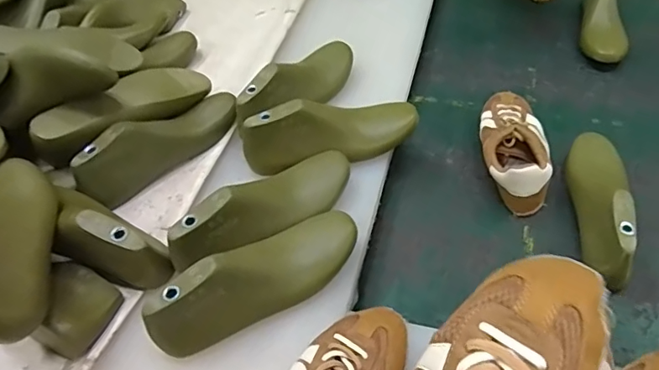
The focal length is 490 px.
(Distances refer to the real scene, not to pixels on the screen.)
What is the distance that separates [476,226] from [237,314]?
332 mm

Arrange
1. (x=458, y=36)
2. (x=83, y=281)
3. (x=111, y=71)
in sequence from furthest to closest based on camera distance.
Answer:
1. (x=458, y=36)
2. (x=111, y=71)
3. (x=83, y=281)

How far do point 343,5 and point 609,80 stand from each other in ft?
1.63

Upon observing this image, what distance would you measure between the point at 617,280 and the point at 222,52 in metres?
0.70

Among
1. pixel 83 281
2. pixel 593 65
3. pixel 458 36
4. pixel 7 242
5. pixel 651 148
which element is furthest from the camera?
pixel 458 36

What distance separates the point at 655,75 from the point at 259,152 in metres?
0.68

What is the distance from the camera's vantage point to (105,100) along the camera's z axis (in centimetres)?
69.7

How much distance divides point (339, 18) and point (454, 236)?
48.1cm

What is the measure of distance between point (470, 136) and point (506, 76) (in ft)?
0.55

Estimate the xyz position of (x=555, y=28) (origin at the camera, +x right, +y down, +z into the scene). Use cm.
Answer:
(43.0, -29.7, 91.1)

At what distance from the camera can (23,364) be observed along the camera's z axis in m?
0.52

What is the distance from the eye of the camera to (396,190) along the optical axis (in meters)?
0.69

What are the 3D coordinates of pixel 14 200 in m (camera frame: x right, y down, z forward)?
(-0.325, 0.017, 0.530)

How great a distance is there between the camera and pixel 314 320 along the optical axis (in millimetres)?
527

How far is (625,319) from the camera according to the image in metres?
0.53

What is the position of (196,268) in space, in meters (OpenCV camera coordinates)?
(-0.129, 0.081, 0.485)

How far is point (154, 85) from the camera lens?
695mm

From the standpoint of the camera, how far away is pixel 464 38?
0.94 m

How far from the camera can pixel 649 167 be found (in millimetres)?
674

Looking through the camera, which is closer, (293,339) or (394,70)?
(293,339)

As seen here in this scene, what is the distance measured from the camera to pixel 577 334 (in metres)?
0.24

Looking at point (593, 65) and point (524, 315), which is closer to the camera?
point (524, 315)
